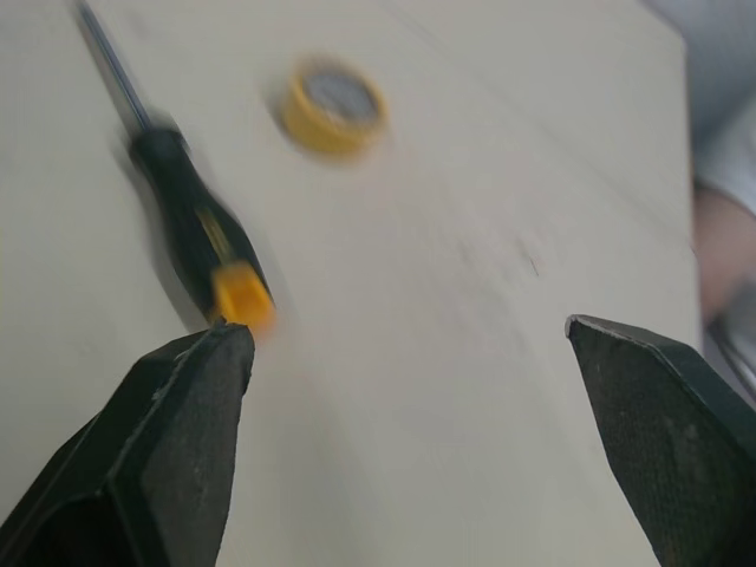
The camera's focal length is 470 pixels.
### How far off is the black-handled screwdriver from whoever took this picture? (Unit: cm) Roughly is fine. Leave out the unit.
16

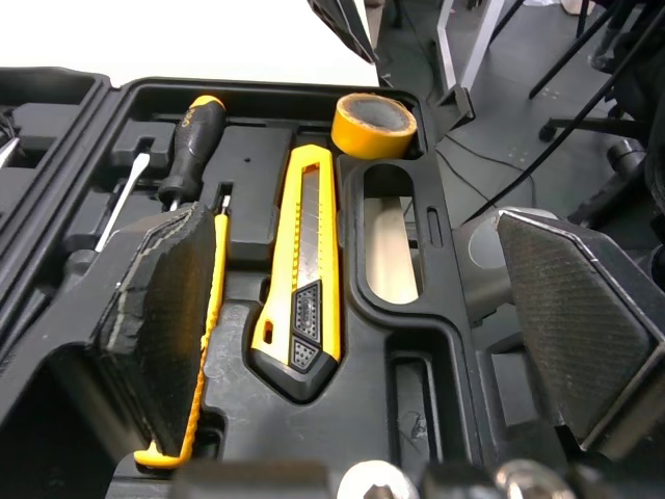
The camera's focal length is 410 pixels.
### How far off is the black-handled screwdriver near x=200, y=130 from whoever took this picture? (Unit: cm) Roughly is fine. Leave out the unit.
22

